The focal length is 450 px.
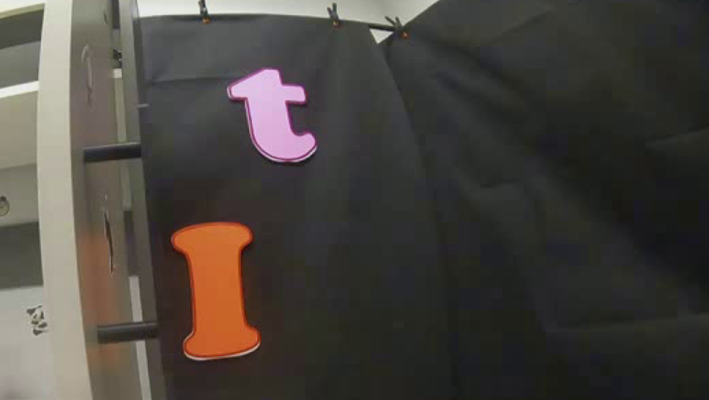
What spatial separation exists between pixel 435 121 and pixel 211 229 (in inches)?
25.88

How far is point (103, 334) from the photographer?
0.558 feet

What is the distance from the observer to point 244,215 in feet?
2.925

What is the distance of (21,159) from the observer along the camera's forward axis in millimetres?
573

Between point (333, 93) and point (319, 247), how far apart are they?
44.6cm

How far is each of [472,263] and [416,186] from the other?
24.5 cm

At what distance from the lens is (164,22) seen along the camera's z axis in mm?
1013

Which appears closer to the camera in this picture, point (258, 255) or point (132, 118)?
point (132, 118)

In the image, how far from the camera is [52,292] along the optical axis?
0.145 m

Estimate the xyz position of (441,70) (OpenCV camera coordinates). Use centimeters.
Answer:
(26.0, -39.4, 113.1)

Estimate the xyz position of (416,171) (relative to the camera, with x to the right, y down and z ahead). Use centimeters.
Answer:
(16.1, -8.4, 111.5)

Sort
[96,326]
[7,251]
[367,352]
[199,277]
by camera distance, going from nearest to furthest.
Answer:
1. [96,326]
2. [7,251]
3. [199,277]
4. [367,352]

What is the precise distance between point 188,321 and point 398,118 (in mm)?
778

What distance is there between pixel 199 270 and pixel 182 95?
0.462 meters

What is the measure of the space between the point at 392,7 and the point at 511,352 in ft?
5.570

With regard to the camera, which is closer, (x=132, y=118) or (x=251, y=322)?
(x=132, y=118)

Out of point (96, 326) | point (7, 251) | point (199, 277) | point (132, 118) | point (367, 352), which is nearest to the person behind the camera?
point (96, 326)

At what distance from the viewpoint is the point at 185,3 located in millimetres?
1229

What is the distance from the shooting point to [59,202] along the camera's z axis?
0.157 metres

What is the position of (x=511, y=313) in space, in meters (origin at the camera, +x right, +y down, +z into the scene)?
(0.371, 0.251, 0.930)

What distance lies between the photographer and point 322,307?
907mm

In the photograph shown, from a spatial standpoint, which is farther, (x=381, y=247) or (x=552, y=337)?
(x=381, y=247)

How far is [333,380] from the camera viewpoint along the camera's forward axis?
87.6cm
